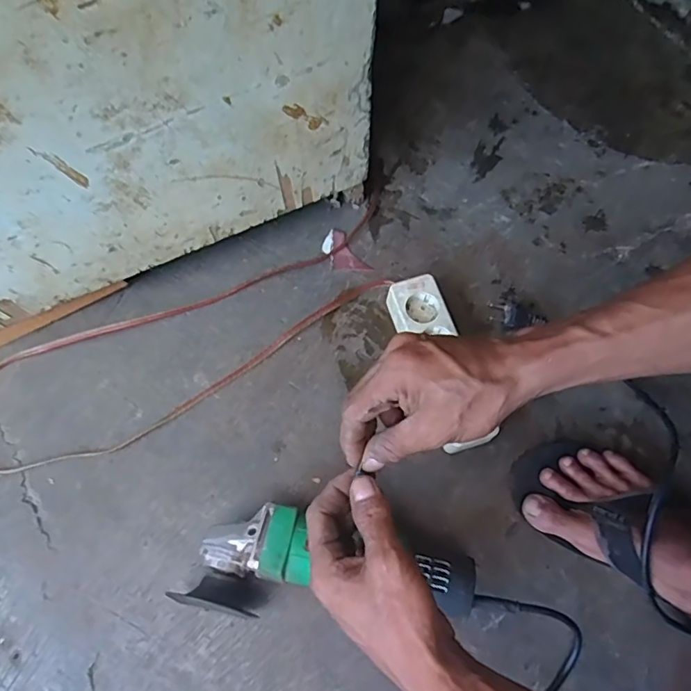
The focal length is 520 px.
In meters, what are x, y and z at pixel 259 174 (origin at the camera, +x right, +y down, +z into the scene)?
(-0.090, -0.179, 0.548)

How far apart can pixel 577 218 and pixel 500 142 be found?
0.157m

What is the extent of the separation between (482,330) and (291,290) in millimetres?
237

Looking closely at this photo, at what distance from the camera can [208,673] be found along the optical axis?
0.495 m

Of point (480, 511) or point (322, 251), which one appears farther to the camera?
point (322, 251)

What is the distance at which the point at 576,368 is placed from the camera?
332 millimetres

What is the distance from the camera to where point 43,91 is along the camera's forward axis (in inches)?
14.49

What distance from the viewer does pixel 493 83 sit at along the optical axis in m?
0.793

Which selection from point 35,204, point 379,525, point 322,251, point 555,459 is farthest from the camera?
point 322,251

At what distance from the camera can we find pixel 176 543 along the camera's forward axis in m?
0.535

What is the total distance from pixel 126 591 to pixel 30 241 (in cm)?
35.1

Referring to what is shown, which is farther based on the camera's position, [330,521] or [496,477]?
[496,477]

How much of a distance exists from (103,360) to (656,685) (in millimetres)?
666

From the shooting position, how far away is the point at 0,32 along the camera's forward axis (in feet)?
1.062

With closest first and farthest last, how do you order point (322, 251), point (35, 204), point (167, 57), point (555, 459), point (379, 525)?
point (379, 525) → point (167, 57) → point (35, 204) → point (555, 459) → point (322, 251)

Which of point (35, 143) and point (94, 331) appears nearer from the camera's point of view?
point (35, 143)

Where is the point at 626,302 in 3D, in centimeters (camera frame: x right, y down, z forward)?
(17.8, -2.8, 33.1)

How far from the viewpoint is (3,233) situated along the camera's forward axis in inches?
18.22

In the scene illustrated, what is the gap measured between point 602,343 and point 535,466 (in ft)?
0.886

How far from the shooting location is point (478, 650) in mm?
512

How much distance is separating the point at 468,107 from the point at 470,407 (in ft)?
1.960

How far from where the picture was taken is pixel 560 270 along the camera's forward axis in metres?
0.670

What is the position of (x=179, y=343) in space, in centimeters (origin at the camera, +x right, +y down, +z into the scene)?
(-19.6, -0.3, 61.6)
